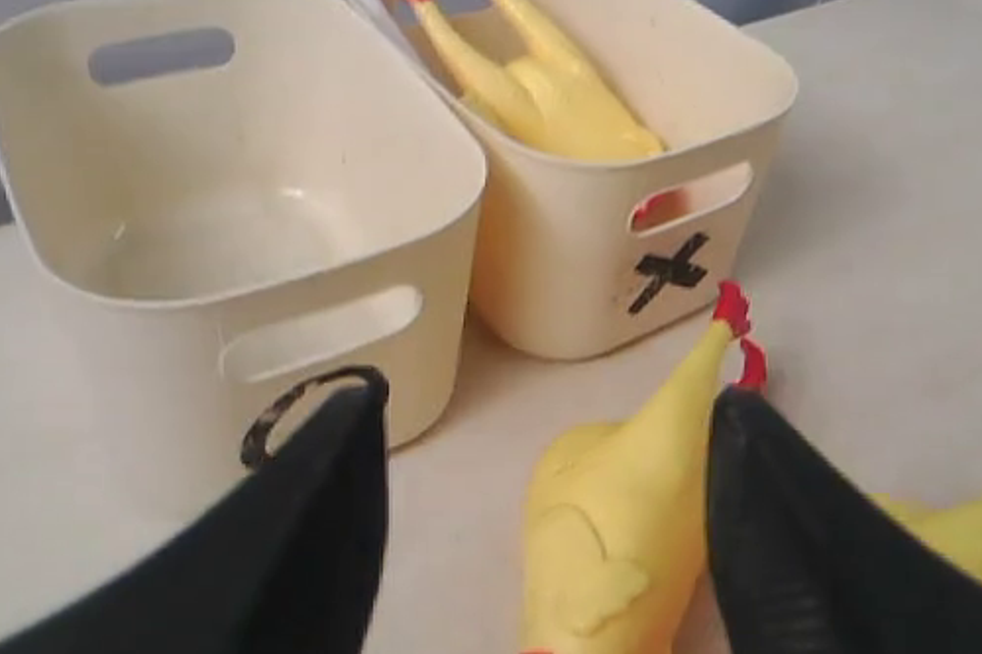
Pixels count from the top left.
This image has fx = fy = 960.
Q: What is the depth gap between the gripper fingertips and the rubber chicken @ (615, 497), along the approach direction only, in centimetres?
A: approximately 19 centimetres
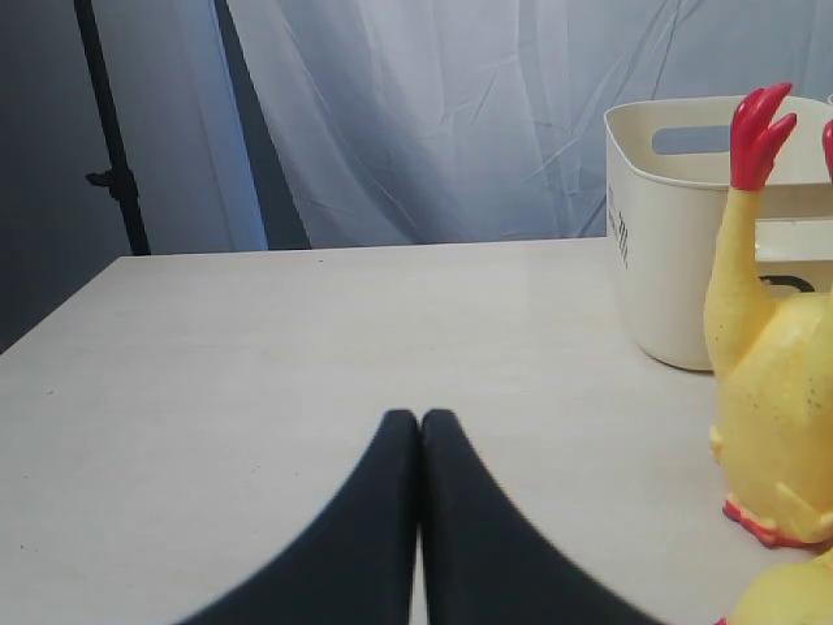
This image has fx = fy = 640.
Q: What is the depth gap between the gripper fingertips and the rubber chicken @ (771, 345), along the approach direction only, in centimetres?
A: approximately 16 centimetres
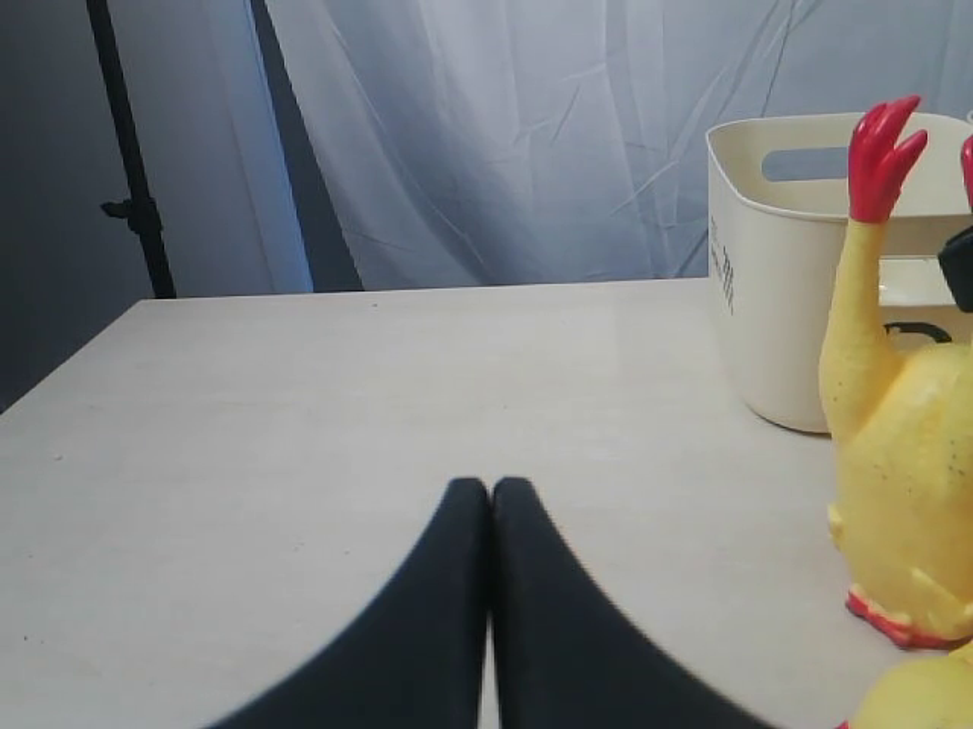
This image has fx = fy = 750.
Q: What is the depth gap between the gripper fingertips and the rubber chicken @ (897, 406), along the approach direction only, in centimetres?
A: approximately 16 centimetres
